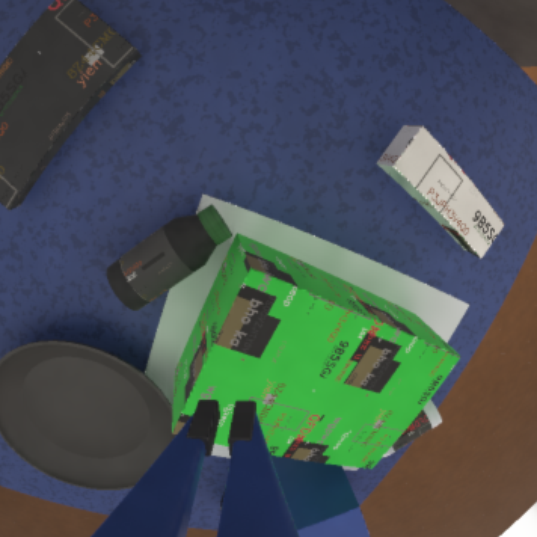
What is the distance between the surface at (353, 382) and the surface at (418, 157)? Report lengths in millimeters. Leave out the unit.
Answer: 195
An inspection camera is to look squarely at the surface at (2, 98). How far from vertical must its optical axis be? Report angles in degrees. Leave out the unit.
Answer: 0
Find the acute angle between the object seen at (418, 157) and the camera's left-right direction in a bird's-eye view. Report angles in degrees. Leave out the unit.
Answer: 35
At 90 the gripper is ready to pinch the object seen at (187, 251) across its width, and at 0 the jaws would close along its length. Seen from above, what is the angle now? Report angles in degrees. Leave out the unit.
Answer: 29
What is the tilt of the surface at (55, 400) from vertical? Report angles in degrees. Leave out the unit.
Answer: 90
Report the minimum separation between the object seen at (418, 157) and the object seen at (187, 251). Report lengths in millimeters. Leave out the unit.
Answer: 143
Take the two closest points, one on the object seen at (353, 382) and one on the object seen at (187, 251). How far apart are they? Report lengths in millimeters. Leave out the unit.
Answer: 7
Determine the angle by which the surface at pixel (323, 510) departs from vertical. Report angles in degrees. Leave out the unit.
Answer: 1
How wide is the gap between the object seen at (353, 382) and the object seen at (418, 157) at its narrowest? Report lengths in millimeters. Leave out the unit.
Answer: 90
